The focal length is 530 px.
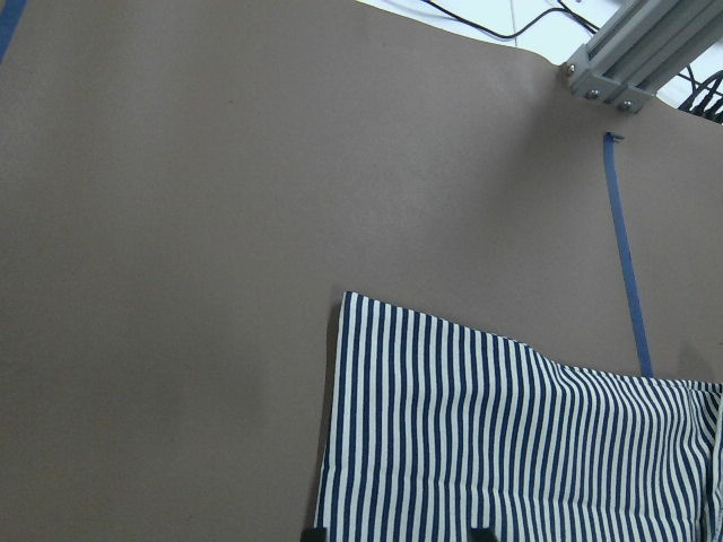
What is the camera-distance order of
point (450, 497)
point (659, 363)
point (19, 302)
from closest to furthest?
point (19, 302) → point (450, 497) → point (659, 363)

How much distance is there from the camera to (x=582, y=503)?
0.282m

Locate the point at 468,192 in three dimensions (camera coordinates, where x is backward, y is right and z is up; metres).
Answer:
(-0.340, 0.069, 0.053)

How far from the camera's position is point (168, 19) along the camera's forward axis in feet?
1.030

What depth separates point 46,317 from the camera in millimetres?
231

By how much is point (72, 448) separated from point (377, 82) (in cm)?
27.4

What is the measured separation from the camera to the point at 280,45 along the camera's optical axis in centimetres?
33.5

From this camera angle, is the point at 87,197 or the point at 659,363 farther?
the point at 659,363

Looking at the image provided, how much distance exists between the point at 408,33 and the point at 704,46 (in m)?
0.208

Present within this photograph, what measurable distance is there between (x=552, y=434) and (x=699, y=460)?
4.00 inches

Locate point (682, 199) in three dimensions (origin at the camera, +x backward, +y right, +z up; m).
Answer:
(-0.410, 0.251, 0.059)

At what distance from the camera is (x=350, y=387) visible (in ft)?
0.865

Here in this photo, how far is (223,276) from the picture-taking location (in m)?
0.265

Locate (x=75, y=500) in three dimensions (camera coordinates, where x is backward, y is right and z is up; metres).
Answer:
(-0.209, -0.115, -0.091)

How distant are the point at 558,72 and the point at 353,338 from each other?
28.8cm

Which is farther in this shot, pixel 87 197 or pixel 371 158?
pixel 371 158

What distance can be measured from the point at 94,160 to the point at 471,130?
0.236 meters

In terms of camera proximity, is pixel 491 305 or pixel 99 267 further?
pixel 491 305

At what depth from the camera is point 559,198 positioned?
36.5 centimetres

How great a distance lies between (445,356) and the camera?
0.286 metres

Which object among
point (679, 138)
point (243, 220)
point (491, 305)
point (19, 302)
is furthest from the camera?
point (679, 138)

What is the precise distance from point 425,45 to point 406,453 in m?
0.283

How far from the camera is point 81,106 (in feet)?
0.901
